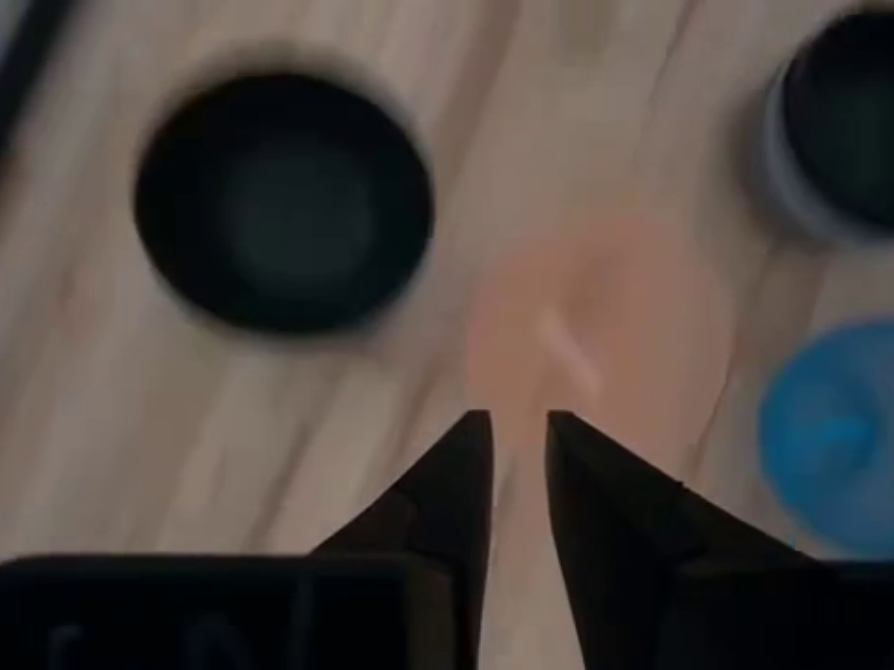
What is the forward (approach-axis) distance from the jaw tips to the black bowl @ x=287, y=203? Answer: Roughly 11.9 in.
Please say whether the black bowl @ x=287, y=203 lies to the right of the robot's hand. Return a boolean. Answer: False
